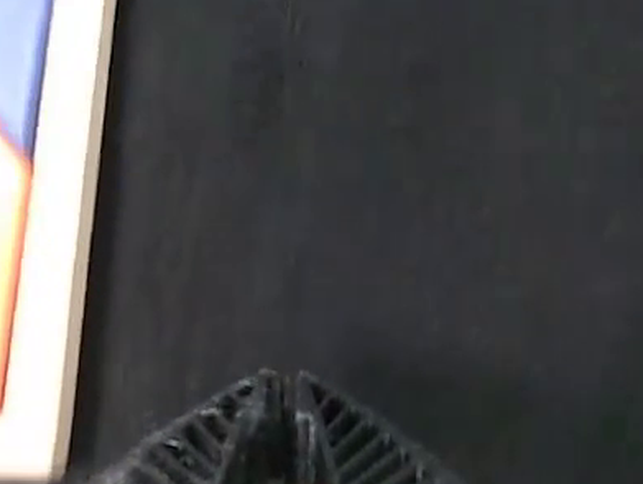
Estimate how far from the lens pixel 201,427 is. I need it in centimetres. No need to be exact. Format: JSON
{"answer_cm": 11}
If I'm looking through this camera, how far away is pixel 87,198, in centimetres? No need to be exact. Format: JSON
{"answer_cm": 17}
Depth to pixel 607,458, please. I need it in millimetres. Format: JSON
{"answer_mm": 166}
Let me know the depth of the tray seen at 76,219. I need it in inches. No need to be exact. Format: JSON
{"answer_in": 6}
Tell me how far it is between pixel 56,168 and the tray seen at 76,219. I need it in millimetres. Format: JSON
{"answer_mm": 12}
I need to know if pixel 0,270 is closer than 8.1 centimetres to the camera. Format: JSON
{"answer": false}
